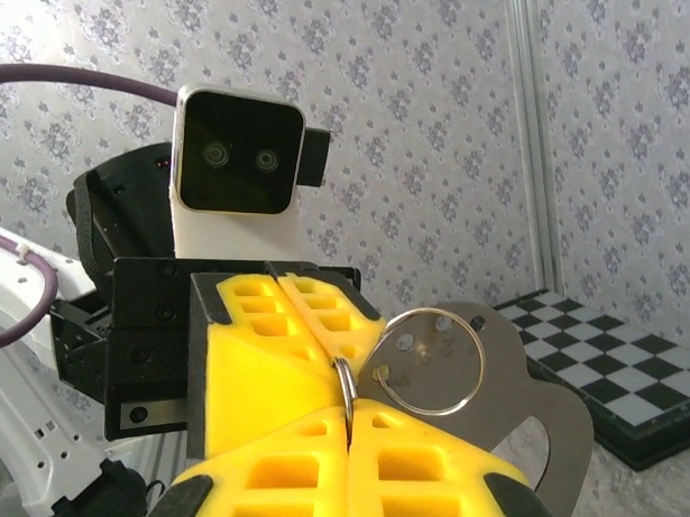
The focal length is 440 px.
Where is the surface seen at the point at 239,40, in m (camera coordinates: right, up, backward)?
(-0.160, 0.330, -0.660)

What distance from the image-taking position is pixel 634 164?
2.108 feet

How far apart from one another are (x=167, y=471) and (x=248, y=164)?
626mm

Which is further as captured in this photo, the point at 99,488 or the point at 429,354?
the point at 99,488

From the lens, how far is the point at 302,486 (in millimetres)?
73

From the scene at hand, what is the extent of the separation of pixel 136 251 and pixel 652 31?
0.676 metres

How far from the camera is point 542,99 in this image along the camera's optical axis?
2.534 ft

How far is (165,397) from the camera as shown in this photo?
158 millimetres

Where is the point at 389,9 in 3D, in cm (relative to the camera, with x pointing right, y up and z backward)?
(7.2, 40.3, -70.6)

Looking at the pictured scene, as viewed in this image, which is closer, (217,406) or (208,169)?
(217,406)

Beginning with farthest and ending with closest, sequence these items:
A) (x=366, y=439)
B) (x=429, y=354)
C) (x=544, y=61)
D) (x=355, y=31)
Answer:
(x=544, y=61) > (x=355, y=31) > (x=429, y=354) > (x=366, y=439)

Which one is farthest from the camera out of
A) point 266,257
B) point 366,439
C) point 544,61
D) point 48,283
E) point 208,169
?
point 544,61

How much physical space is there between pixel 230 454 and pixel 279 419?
0.098ft

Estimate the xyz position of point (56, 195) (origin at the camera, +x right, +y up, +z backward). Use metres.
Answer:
(-0.426, 0.093, -0.640)

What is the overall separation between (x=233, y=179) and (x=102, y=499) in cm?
40.4

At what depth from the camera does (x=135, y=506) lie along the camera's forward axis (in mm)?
428

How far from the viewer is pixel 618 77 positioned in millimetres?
627

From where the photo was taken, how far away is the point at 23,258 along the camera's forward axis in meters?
0.307

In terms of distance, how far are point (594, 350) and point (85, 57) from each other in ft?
2.709

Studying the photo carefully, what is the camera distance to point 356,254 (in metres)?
0.779

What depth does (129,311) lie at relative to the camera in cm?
14.6

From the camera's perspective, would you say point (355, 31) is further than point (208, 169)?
Yes

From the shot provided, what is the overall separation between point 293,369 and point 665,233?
0.708m
